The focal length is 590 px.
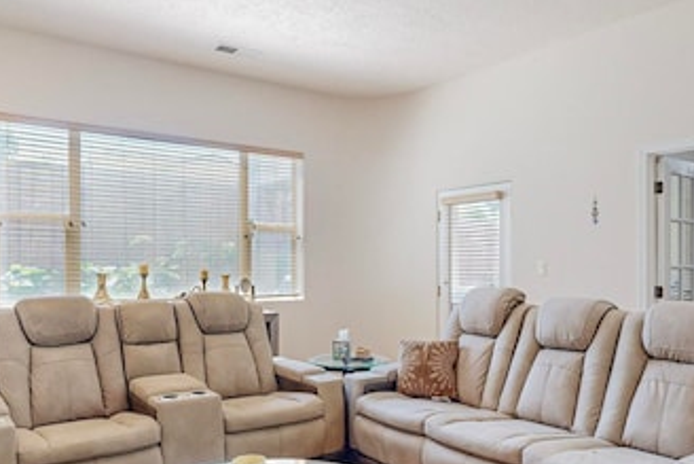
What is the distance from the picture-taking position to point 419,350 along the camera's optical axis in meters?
3.60

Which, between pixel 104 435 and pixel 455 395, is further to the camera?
pixel 455 395

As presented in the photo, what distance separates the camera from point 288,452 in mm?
3240

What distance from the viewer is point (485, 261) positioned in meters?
5.44

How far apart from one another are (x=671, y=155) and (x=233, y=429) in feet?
12.0

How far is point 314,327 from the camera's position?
18.9ft

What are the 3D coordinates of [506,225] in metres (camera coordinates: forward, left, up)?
(5.26, -1.30, 0.03)

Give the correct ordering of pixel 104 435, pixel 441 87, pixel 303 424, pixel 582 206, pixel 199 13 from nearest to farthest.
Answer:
1. pixel 104 435
2. pixel 303 424
3. pixel 199 13
4. pixel 582 206
5. pixel 441 87

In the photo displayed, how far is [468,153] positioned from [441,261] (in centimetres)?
101

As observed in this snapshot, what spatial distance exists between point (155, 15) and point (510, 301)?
2936 mm

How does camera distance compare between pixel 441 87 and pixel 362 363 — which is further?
pixel 441 87

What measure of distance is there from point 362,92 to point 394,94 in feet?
1.10

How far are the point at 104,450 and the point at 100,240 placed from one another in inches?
89.7

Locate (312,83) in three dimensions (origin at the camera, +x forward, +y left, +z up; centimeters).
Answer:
(566, 37, 138)

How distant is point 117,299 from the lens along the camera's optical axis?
4472 millimetres

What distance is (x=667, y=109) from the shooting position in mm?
4338

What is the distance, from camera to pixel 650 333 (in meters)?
2.94

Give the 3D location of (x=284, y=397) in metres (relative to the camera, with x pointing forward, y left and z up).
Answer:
(3.48, 0.39, -1.00)

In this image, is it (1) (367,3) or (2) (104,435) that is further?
(1) (367,3)

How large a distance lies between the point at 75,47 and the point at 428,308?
3844 millimetres

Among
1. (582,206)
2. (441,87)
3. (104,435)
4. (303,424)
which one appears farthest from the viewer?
(441,87)

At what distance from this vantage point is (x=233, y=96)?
530cm

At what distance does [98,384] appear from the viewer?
304 cm
